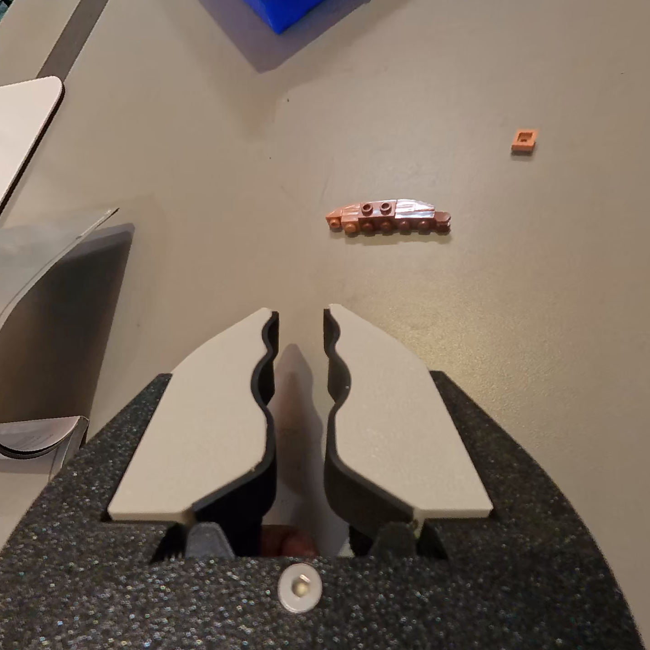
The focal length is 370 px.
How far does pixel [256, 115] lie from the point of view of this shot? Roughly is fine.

22 centimetres

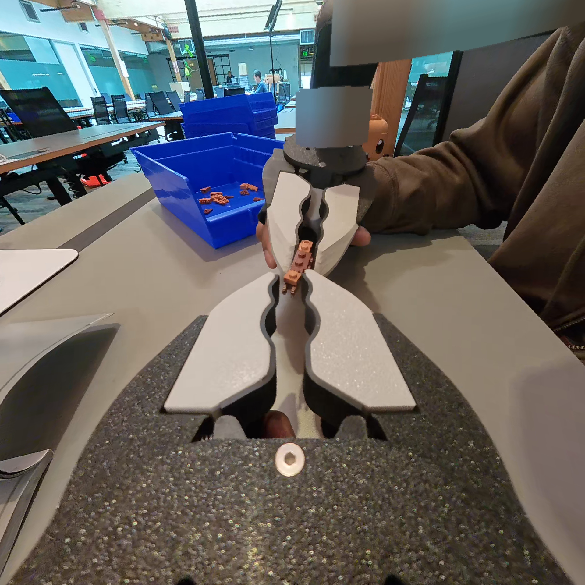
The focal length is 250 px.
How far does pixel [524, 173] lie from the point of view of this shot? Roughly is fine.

29 centimetres

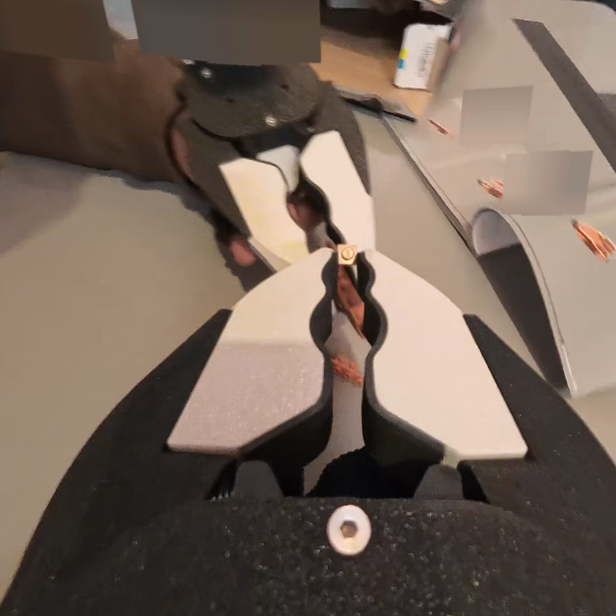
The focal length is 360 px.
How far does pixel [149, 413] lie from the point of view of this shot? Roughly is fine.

7 centimetres

